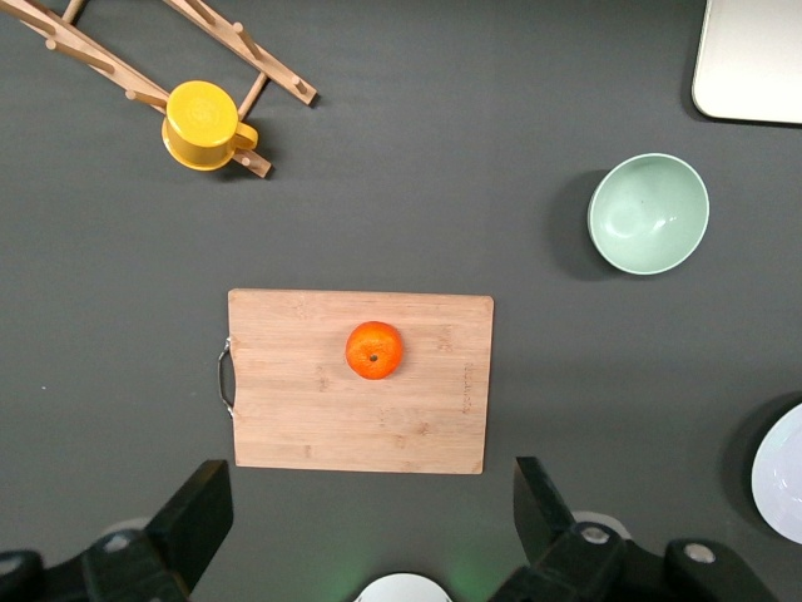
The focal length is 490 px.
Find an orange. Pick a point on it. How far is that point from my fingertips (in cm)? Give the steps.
Where the fingertips would meet: at (374, 490), depth: about 16.4 cm
Orange: at (374, 348), depth: about 55.7 cm
Ahead = object depth - fingertip depth = 55.7 - 16.4 = 39.3 cm
Right of the fingertips: about -2.5 cm
Down from the fingertips: about -1.5 cm
Distance = sqrt(ahead^2 + right^2 + down^2) = sqrt(39.3^2 + (-2.5)^2 + (-1.5)^2) = 39.4 cm
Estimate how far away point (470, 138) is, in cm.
58.4
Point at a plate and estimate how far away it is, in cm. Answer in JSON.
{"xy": [778, 458], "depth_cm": 62.8}
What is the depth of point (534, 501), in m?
0.124
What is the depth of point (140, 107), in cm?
57.9
